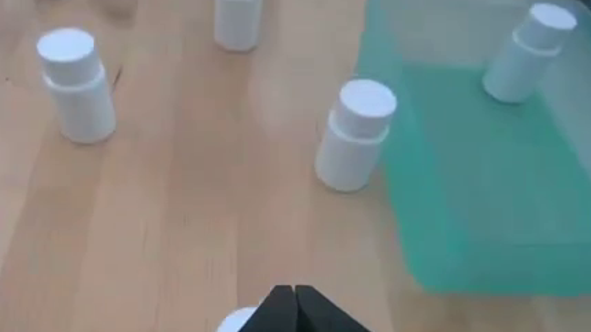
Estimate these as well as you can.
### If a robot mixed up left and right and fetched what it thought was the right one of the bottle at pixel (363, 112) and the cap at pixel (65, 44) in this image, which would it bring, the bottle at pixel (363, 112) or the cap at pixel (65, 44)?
The cap.

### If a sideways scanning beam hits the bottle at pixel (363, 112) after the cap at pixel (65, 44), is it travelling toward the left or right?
Right.

